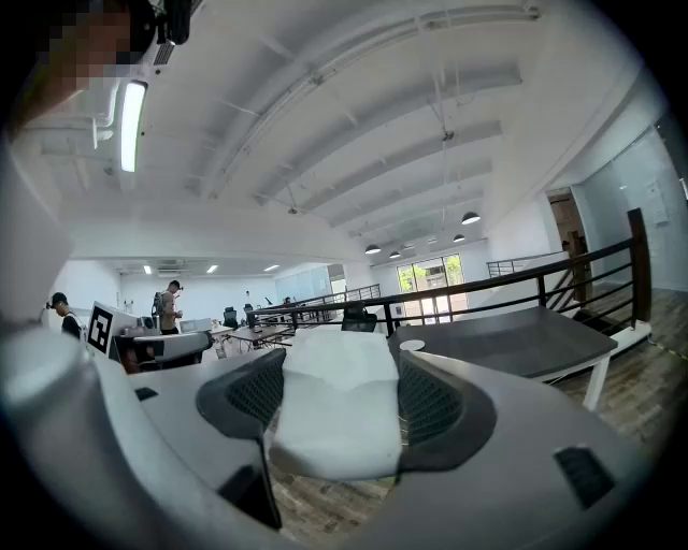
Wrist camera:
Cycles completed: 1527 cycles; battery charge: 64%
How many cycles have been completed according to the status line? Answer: A total of 1527 cycles have been completed.
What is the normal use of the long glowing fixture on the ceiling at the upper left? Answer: Lighting the room
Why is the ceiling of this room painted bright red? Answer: The ceiling is white, not red.
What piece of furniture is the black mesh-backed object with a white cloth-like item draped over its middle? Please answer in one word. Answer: Chair
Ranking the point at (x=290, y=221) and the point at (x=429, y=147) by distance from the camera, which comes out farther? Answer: the point at (x=290, y=221)
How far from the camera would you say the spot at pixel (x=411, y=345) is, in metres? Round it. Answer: approx. 0.9 m
